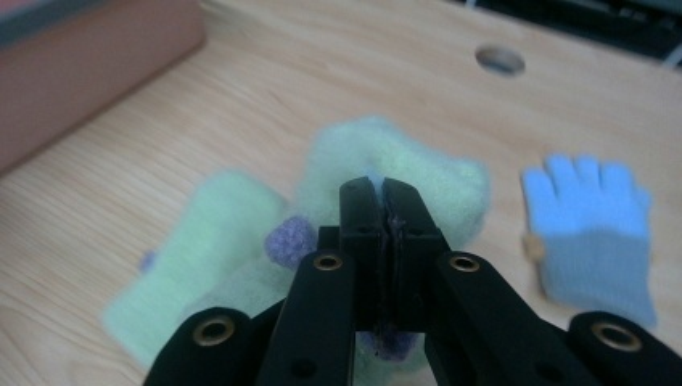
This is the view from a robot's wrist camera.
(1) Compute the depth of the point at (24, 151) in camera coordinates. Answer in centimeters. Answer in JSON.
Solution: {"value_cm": 24.0}
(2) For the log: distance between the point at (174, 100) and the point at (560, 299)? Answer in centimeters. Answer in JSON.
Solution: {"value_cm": 30.9}
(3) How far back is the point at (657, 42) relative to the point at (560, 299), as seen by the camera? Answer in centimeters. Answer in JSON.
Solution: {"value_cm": 125.2}
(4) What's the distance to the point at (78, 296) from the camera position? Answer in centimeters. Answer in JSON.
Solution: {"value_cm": 19.4}
